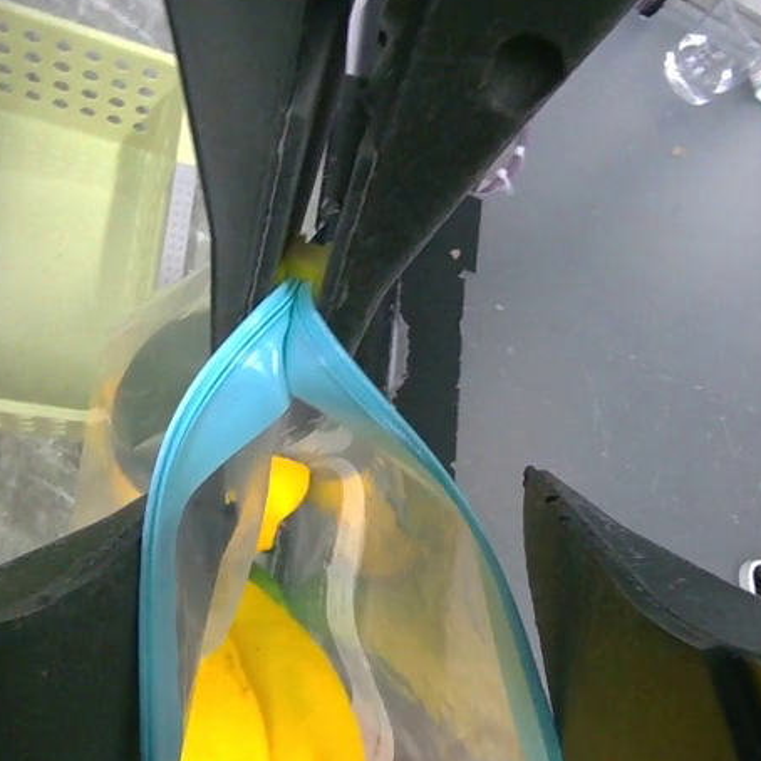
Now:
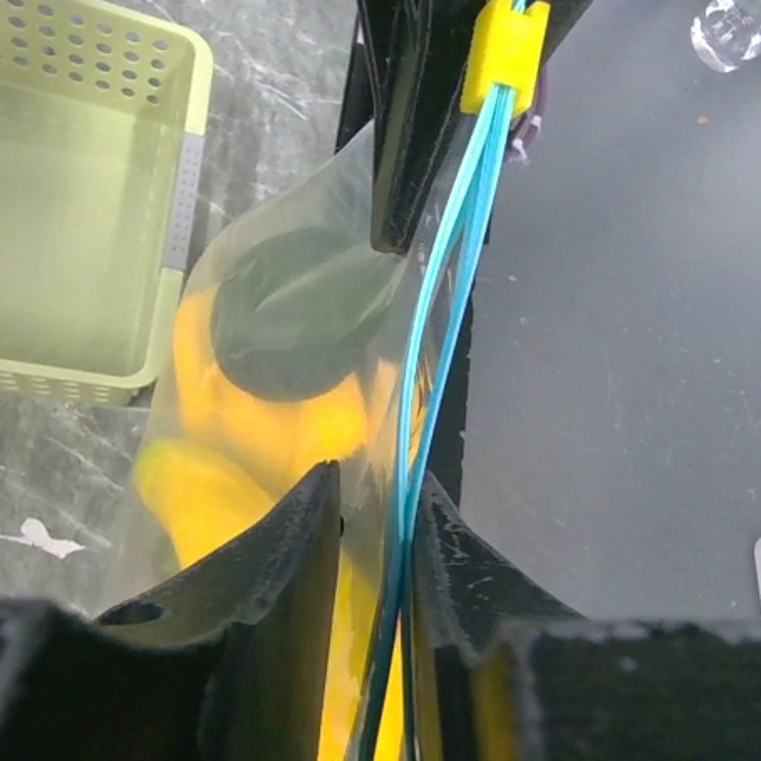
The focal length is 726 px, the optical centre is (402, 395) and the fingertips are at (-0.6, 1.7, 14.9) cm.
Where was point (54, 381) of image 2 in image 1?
[36, 417]
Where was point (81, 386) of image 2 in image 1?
[64, 422]
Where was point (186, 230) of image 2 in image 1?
[179, 262]
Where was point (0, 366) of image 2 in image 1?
out of view
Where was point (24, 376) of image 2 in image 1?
[4, 413]
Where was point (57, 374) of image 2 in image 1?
[35, 411]
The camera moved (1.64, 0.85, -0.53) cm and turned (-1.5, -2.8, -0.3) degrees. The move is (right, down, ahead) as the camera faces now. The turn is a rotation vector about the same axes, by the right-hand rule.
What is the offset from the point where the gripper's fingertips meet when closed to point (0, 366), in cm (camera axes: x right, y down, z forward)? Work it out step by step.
Same point in image 1: out of view, so can't triangulate
Depth by eye: about 32.3 cm
Right of the camera = (x - centre x) * depth / focal length = (0 - 402) * 32.3 / 726 = -17.9 cm
Down from the camera = (y - centre y) * depth / focal length = (366 - 395) * 32.3 / 726 = -1.3 cm
From the fingertips = (right, down, depth) - fingertips = (-17.9, -1.3, 32.3) - (-0.6, 1.7, 14.9) = (-17.3, -3.0, 17.4) cm
Between the fingers? no
